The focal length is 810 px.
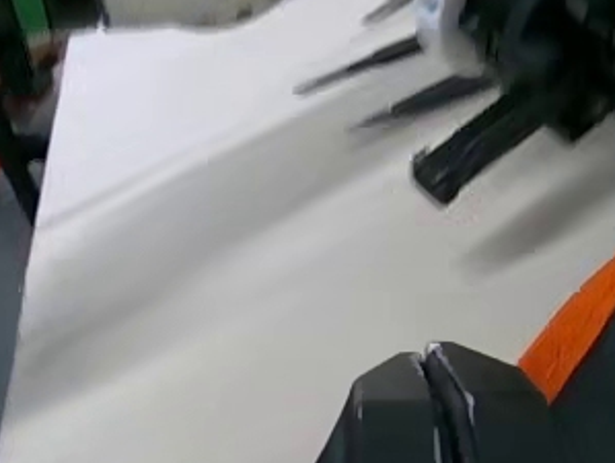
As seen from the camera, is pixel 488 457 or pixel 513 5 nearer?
pixel 488 457

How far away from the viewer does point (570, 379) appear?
0.169m

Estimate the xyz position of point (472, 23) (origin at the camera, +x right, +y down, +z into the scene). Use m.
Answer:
(0.041, -0.051, 0.207)

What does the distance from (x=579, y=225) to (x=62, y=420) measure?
0.162 meters

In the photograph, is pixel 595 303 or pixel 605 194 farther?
pixel 605 194

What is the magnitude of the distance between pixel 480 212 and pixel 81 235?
172mm

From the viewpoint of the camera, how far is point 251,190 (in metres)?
0.308

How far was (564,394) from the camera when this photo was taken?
0.167 m

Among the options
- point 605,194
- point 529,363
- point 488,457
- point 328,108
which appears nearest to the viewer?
point 488,457

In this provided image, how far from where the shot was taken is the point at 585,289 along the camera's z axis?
0.183 m

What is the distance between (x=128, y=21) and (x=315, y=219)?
0.276 feet

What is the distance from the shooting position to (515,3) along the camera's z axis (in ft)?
0.639

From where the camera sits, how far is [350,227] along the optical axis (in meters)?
0.262

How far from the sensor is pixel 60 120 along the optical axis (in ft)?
1.456

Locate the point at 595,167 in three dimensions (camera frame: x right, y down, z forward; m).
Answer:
(0.083, -0.018, 0.232)

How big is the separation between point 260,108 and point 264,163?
0.153 feet

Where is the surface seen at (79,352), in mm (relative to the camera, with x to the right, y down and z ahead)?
(-76, 41, 271)

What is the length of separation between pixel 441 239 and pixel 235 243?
0.078 m

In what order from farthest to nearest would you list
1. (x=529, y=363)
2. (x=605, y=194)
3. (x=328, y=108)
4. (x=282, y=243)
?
(x=328, y=108) → (x=282, y=243) → (x=605, y=194) → (x=529, y=363)

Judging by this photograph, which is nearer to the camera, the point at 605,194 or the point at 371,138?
the point at 605,194

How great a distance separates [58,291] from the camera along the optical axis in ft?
1.015

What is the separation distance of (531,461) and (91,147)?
0.360 metres

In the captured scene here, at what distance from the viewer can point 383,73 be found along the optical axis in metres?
0.335
